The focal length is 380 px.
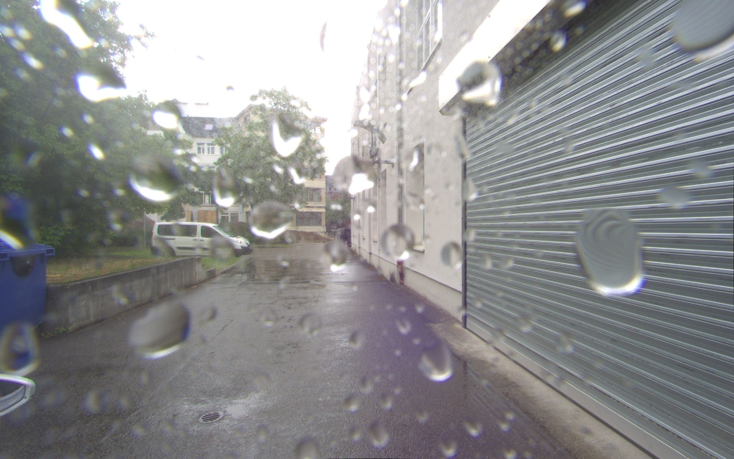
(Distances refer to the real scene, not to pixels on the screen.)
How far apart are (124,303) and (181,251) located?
13.1m

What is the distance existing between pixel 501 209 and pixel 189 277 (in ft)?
28.6

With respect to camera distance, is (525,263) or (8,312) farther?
(8,312)

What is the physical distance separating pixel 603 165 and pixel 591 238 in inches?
22.3

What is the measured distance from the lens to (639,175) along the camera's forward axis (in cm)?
262

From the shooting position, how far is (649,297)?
2.55 m

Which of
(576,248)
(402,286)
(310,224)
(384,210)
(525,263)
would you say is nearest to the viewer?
(576,248)

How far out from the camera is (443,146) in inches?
267

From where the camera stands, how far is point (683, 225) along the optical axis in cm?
231

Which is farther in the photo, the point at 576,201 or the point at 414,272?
the point at 414,272

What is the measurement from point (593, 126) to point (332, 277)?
10.0m

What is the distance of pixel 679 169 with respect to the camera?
91.9 inches

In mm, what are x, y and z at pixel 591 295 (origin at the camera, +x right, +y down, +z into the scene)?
(1847, 471, 3100)

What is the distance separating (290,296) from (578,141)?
685 cm

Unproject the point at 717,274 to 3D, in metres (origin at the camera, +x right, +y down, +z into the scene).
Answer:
(1.98, 0.21, 2.12)

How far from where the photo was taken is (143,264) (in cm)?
829

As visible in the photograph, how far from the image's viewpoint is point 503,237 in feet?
14.7

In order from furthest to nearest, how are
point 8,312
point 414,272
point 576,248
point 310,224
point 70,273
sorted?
point 310,224 → point 414,272 → point 70,273 → point 8,312 → point 576,248

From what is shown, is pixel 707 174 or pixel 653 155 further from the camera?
pixel 653 155

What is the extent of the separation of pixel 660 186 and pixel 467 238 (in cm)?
335

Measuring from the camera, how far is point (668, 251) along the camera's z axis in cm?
242

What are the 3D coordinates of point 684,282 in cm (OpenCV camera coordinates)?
(195, 27, 231)

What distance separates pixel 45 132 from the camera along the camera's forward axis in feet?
28.1
